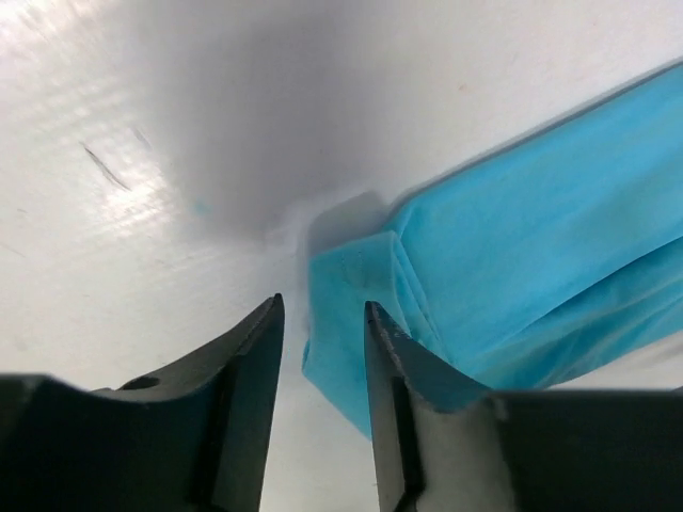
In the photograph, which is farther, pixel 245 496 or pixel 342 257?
pixel 342 257

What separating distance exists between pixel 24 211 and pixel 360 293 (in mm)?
121

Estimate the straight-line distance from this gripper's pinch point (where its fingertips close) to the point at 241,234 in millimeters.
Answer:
43

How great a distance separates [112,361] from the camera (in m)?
0.179

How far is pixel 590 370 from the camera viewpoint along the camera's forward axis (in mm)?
285

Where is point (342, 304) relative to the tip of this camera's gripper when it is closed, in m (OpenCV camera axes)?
(0.007, 0.002, 0.027)

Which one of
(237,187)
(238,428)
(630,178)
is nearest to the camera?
(238,428)

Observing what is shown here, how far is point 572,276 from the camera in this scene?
0.224 m

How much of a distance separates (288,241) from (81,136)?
7.8 cm

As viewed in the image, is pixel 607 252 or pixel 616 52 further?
pixel 607 252

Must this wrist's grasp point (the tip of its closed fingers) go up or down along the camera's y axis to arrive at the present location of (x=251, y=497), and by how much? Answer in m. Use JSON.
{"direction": "down", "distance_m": 0.041}

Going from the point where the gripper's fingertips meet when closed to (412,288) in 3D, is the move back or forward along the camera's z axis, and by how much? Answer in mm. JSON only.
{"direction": "forward", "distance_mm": 45}

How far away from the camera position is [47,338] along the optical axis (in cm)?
16.4

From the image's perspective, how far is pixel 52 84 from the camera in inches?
4.56

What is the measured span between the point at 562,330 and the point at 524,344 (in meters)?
0.025

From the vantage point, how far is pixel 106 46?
0.114 m

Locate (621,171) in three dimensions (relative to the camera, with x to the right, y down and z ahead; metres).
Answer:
(0.131, -0.041, 0.192)

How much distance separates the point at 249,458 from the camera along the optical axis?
0.098 meters

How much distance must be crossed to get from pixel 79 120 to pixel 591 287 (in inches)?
10.02

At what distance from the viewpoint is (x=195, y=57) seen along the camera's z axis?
0.399ft

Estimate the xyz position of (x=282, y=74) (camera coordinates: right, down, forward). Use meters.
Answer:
(-0.018, -0.058, 0.131)

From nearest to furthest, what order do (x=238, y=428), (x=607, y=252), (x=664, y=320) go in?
(x=238, y=428)
(x=607, y=252)
(x=664, y=320)

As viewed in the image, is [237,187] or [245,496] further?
[237,187]

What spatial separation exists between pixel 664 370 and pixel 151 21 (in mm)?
434

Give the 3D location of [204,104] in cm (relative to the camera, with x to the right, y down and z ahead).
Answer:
(-4.2, -4.8, 13.0)

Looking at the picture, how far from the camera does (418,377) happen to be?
81 mm
